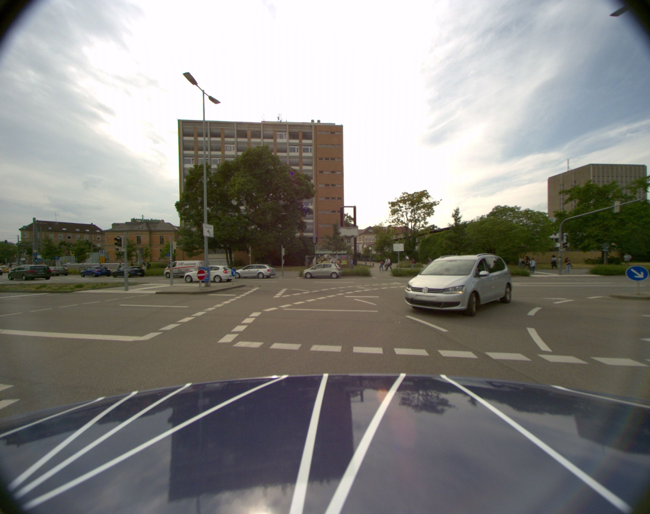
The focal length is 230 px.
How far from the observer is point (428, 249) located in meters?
44.2

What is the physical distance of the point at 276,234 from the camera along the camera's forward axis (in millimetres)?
33784

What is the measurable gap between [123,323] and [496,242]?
3395 cm

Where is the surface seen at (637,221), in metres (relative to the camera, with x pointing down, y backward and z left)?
(-4.43, -26.65, -36.33)

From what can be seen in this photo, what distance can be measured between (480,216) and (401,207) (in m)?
23.9

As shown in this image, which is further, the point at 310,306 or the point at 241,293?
the point at 241,293

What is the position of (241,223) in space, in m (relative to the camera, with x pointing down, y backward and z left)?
(-4.93, -31.53, 11.67)

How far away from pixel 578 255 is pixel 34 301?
67127 millimetres

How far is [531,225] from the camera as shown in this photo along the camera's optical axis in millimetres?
26114

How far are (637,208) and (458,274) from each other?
125 feet

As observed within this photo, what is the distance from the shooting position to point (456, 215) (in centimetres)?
2250

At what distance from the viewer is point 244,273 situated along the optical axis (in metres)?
23.4

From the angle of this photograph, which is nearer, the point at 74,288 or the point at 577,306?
the point at 577,306

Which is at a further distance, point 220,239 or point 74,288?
point 220,239

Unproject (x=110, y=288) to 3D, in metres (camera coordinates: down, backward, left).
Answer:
(1.96, -15.30, 14.47)

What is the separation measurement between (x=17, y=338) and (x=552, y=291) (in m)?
19.7

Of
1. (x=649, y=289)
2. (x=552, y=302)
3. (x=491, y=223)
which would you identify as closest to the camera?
(x=552, y=302)

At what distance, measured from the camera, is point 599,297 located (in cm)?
972

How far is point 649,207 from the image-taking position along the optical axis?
28274mm

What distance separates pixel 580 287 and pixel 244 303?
1850 cm

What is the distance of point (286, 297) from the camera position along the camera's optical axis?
1083 cm

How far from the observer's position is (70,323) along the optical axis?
6.58 m

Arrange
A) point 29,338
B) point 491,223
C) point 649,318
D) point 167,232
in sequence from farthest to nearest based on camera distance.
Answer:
point 167,232 → point 491,223 → point 649,318 → point 29,338
